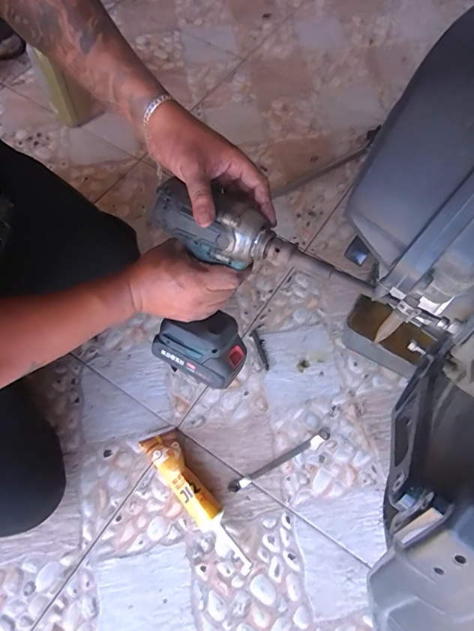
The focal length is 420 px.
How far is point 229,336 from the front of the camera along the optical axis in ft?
1.748

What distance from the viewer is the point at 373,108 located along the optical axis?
3.148 feet

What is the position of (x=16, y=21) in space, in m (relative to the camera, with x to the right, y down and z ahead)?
(-0.200, -0.267, 0.380)

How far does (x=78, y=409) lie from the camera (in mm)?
661

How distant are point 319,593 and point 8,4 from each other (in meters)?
0.739

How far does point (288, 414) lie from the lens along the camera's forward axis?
2.181ft

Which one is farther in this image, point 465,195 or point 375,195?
point 375,195

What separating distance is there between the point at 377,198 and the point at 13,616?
2.169ft

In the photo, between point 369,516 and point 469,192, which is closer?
point 469,192

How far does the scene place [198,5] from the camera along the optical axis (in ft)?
3.678

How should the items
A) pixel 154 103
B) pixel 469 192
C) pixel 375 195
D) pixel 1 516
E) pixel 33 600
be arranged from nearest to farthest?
pixel 469 192, pixel 375 195, pixel 154 103, pixel 1 516, pixel 33 600

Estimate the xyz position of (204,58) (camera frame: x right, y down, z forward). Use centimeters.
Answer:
(-7.9, -62.4, 101.6)

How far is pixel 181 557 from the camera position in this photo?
57.5 centimetres

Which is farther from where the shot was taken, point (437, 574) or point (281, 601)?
point (281, 601)

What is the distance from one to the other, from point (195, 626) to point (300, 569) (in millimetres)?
154

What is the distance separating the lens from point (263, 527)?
0.592 metres

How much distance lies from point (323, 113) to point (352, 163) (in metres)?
0.169

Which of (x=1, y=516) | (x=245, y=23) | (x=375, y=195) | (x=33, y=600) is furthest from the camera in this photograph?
(x=245, y=23)

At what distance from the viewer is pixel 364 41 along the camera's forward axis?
1.063 m

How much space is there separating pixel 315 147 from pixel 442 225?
738 mm

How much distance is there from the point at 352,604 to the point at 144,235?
66.7cm

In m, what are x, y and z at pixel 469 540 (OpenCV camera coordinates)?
(0.122, 0.118, 0.220)

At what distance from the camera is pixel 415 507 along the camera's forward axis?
0.806 feet
